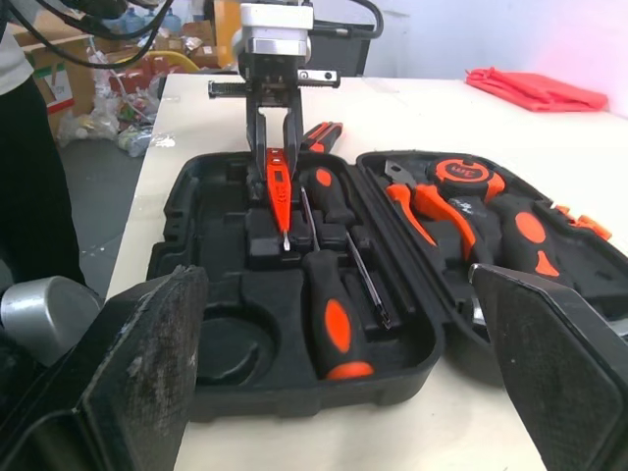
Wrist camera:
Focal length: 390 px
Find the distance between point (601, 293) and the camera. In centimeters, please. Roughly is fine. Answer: About 22 centimeters
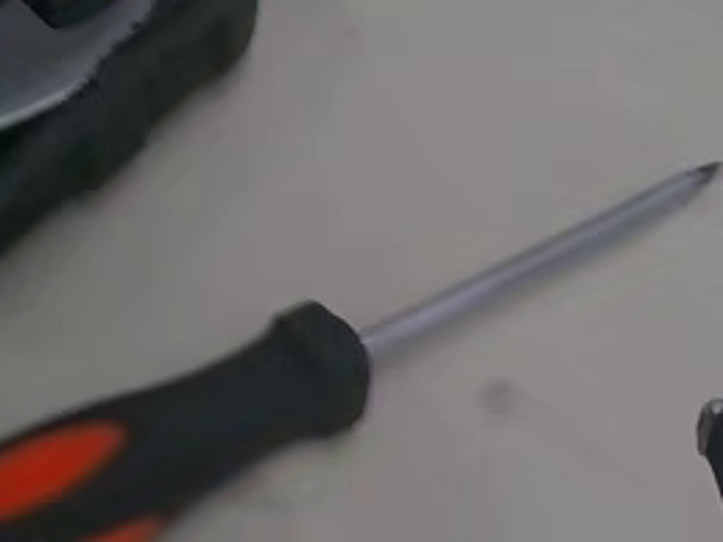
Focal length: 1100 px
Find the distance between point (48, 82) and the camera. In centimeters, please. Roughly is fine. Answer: About 21 centimeters
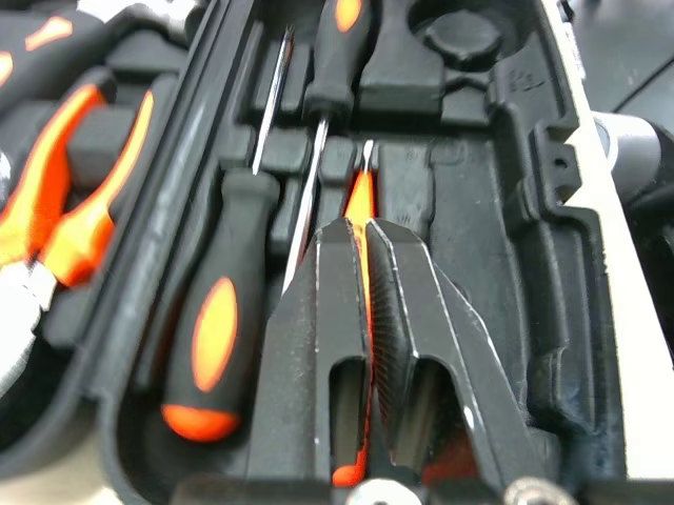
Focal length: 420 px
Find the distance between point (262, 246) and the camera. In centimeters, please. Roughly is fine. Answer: About 14 centimeters
